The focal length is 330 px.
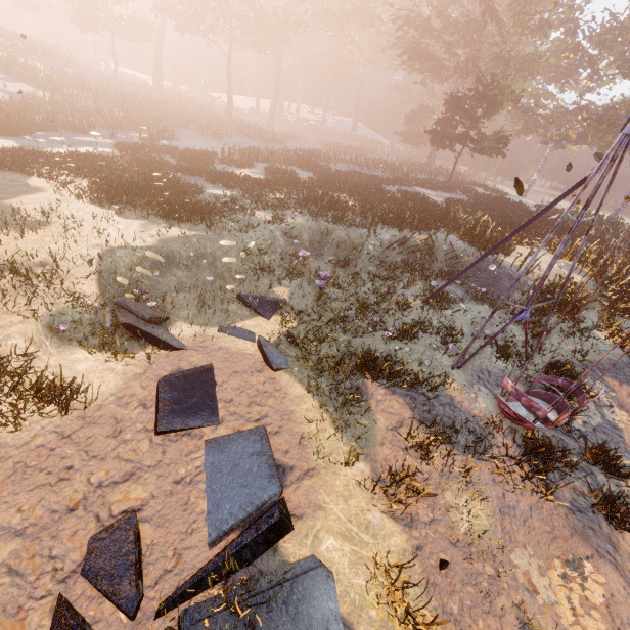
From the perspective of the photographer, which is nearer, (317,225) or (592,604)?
(592,604)

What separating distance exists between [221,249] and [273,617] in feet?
30.5

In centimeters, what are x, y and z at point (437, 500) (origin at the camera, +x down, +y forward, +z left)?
(313, 555, -206)

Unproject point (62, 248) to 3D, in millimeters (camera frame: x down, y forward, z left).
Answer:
(-1827, 8855, 6850)

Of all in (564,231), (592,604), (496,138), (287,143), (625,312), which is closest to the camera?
(592,604)

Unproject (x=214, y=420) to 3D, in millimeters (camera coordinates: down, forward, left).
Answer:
(1976, 6133, 1886)

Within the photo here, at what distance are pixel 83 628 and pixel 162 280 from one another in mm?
8125

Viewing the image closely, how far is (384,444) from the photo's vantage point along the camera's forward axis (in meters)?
6.35

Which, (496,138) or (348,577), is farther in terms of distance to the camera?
(496,138)

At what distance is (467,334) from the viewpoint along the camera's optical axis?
1052 cm

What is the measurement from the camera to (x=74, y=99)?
31.1 meters

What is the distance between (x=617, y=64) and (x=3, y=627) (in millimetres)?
58388

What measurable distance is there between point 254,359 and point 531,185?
53.4 metres

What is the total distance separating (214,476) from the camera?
525cm

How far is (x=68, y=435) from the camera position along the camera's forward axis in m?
5.43

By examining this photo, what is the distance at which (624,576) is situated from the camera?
5150 mm

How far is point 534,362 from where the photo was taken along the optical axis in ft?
32.1

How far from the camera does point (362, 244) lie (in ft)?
45.5

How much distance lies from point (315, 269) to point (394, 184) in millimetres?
19764

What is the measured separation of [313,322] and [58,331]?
6072mm

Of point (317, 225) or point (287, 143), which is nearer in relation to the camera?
point (317, 225)

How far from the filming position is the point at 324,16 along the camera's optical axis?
43.2 metres

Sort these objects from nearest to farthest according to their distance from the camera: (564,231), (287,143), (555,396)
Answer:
(555,396)
(564,231)
(287,143)
